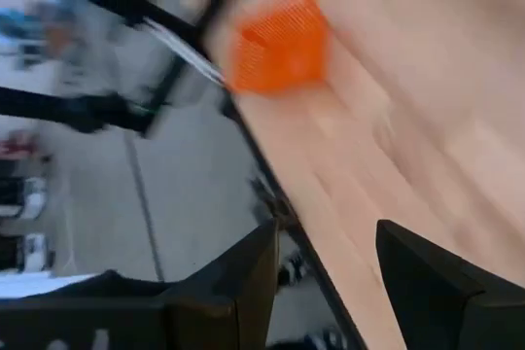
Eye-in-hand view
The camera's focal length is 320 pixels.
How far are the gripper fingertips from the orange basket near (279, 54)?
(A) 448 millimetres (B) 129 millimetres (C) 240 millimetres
(A)
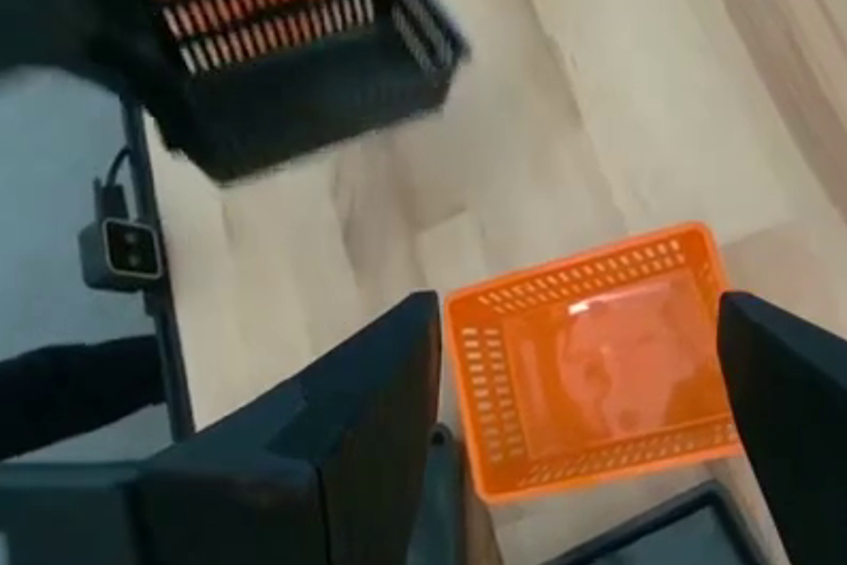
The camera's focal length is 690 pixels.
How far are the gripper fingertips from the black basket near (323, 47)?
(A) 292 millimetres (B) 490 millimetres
(A)
